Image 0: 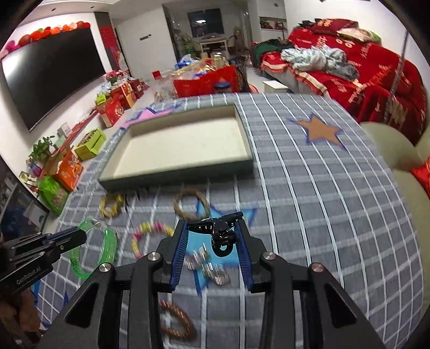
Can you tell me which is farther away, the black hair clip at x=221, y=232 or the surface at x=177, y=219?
surface at x=177, y=219
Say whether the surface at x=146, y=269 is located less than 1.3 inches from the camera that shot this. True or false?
False.
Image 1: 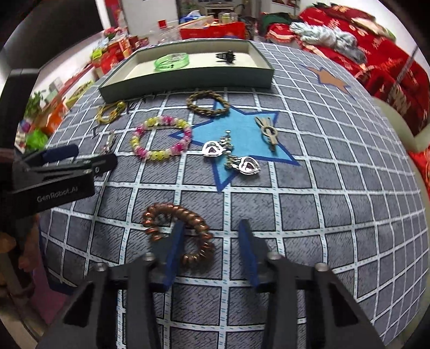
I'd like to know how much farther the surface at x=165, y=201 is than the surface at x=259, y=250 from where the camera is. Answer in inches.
2.1
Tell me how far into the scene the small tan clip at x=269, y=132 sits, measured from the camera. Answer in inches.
6.8
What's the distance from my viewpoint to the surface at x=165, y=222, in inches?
5.0
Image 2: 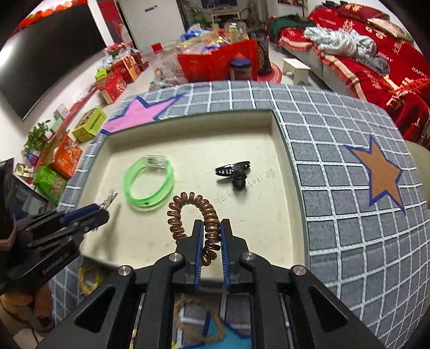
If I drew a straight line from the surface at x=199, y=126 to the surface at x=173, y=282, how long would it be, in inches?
8.6
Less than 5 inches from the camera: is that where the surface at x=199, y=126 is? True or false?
False.
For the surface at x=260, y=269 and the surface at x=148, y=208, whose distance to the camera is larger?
surface at x=148, y=208
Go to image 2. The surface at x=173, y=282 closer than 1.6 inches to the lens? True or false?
False.
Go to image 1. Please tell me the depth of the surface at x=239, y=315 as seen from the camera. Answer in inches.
3.5
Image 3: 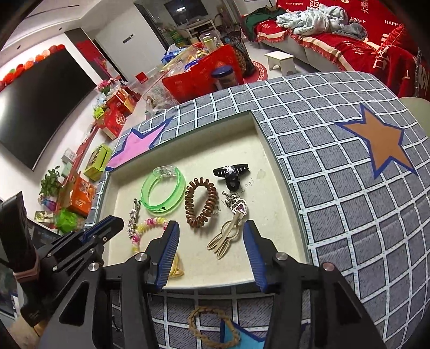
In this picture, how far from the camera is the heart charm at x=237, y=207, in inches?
7.1
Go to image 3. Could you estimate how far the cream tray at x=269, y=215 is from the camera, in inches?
6.6
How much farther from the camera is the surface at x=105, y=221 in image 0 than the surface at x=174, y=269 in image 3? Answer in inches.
2.9
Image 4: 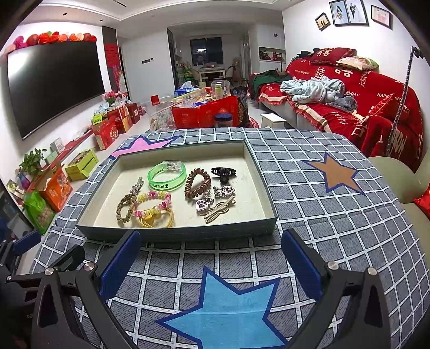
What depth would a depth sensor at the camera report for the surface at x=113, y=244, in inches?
7.7
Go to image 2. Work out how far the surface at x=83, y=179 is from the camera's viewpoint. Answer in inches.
10.0
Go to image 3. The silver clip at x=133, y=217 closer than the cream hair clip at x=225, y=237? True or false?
False.
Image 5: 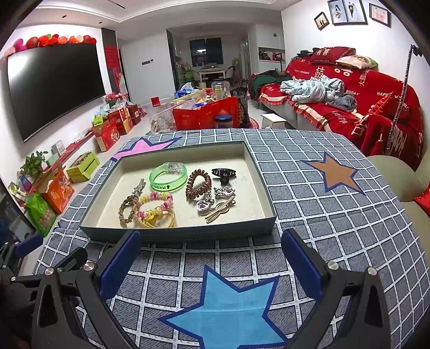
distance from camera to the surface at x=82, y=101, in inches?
67.3
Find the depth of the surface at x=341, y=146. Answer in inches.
15.1
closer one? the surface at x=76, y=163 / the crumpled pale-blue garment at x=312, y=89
crumpled pale-blue garment at x=312, y=89
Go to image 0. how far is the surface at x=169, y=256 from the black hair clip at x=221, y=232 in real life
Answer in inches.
2.0
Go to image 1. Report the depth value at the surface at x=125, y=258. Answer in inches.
4.4
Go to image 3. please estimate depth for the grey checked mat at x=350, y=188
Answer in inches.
5.7
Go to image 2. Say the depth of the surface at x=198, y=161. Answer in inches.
8.8
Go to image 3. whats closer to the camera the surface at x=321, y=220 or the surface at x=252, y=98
surface at x=321, y=220
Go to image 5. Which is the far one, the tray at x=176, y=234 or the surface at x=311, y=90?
surface at x=311, y=90
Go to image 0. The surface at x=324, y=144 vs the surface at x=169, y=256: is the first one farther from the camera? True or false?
True.
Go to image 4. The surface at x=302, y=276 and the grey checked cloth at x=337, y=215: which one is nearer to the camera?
surface at x=302, y=276
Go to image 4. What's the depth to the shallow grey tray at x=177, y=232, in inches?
7.1
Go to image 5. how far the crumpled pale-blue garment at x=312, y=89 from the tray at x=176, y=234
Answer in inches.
61.1
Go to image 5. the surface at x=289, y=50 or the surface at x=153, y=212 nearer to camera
surface at x=153, y=212
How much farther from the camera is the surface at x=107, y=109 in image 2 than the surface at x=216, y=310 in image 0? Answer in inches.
59.1
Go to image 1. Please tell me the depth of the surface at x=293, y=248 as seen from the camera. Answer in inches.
4.5
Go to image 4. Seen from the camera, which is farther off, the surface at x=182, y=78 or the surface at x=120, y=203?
surface at x=182, y=78
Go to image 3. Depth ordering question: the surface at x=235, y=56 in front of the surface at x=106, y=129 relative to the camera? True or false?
True.
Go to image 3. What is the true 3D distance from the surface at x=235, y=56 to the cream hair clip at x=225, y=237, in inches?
28.9
